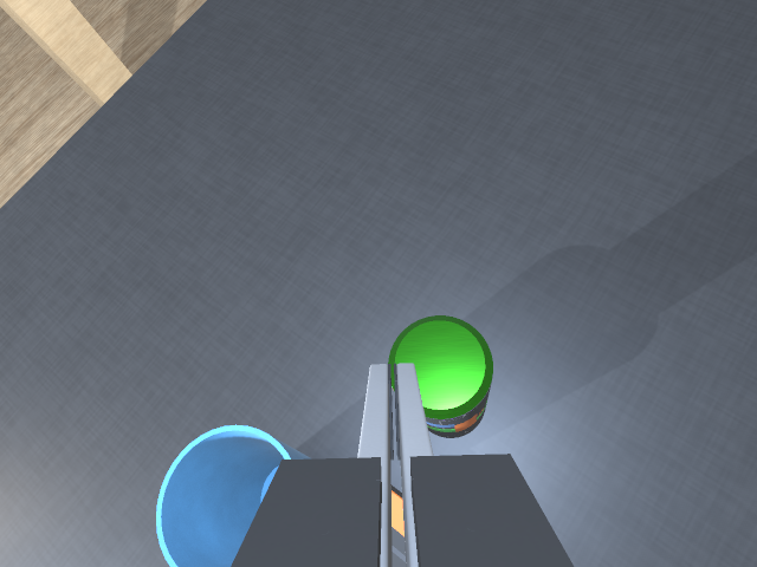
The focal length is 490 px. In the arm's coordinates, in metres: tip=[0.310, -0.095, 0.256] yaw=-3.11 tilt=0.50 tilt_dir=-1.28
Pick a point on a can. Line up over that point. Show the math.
Can: at (447, 372)
Spot straight below the gripper: (436, 442)
Gap right in the image ≈ 0.016 m
Gap up in the image ≈ 0.024 m
Image right, in the arm's axes = (cos(yaw), sin(yaw)) = (cos(-3.11), sin(-3.11)) = (-1.000, -0.032)
Image up, in the arm's axes = (-sin(yaw), cos(yaw)) = (0.032, -1.000)
Move = gap right * image right + gap up * image up = 0.016 * (-1.000, -0.032) + 0.024 * (0.032, -1.000) = (-0.015, -0.025) m
Target = tip + move = (0.310, -0.095) + (-0.015, -0.025) = (0.295, -0.120) m
Distance to move = sqrt((-0.015)^2 + (-0.025)^2) = 0.029 m
Lined up already (within 0.02 m)? 0.029 >= 0.02, so no
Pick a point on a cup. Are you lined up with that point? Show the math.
Cup: at (217, 494)
Spot straight below the gripper: (436, 442)
Gap right in the image ≈ -0.137 m
Gap up in the image ≈ -0.031 m
Image right, in the arm's axes = (cos(yaw), sin(yaw)) = (cos(-3.11), sin(-3.11)) = (-1.000, -0.032)
Image up, in the arm's axes = (-sin(yaw), cos(yaw)) = (0.032, -1.000)
Move = gap right * image right + gap up * image up = -0.137 * (-1.000, -0.032) + (-0.031) * (0.032, -1.000) = (0.136, 0.035) m
Target = tip + move = (0.310, -0.095) + (0.136, 0.035) = (0.446, -0.060) m
Distance to move = sqrt(0.136^2 + 0.035^2) = 0.140 m
Lined up (within 0.02 m)? 0.140 >= 0.02, so no
